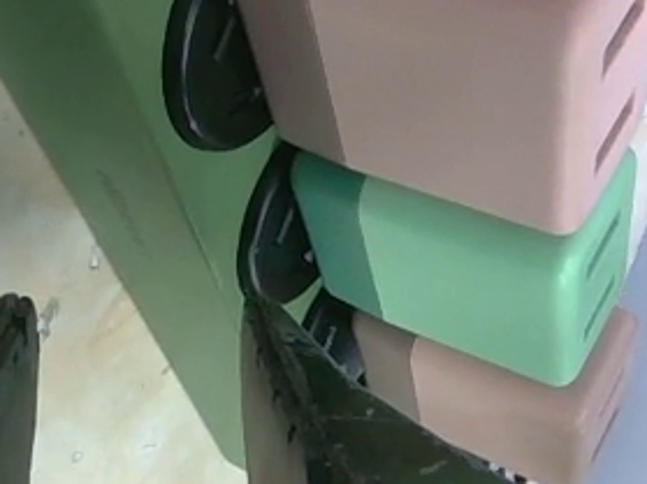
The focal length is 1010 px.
1. How far into the scene is the spot at pixel column 413, row 151, counting from the camera in millimeters?
about 135 millimetres
2. Checking: how far is the spot at pixel column 580, row 404 from my camera right now in millimeters?
about 183 millimetres
3. distance camera the spot at pixel column 583, row 304
Answer in millimeters.
about 157 millimetres
4. Tell which is farther away: the spot at pixel column 409, row 468 or the spot at pixel column 476, row 112.
the spot at pixel column 476, row 112
5. Give me the depth of the spot at pixel column 504, row 96. Answer in millimeters.
about 117 millimetres
6. camera to the spot at pixel column 267, row 12 distance pls
Answer in millimeters.
about 126 millimetres
